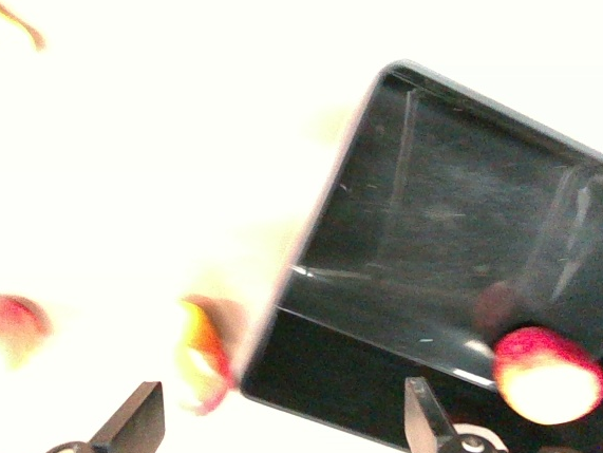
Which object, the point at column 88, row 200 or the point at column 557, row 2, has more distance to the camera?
point at column 88, row 200

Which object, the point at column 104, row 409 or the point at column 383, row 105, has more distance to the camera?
point at column 104, row 409

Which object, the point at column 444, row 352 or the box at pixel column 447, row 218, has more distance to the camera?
point at column 444, row 352

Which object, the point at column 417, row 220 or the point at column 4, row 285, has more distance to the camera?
point at column 4, row 285

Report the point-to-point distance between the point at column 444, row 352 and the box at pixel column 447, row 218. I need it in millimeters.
139

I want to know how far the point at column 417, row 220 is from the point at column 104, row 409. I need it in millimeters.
398

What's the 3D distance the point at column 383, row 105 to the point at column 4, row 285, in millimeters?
382

